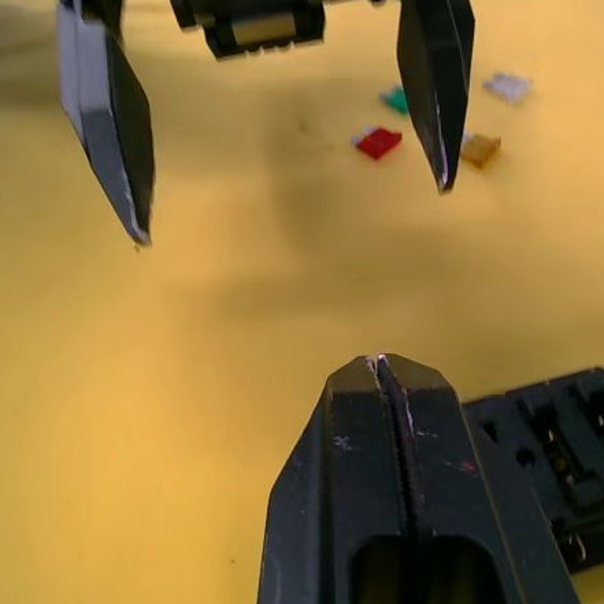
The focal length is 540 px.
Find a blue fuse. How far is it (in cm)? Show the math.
Location: (511, 88)
Opposite edges: (493, 76), (527, 95)
Size in the image = sqrt((527 - 493)^2 + (95 - 76)^2) = 39 px
Real size: about 1.9 cm
Depth = focal length * real size / size in the image = 540 * 1.9 / 39 = 26.3 cm
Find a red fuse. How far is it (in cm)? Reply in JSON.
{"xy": [377, 140], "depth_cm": 23.0}
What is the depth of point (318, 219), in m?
0.20
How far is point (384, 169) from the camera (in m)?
0.22
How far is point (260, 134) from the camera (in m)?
0.23
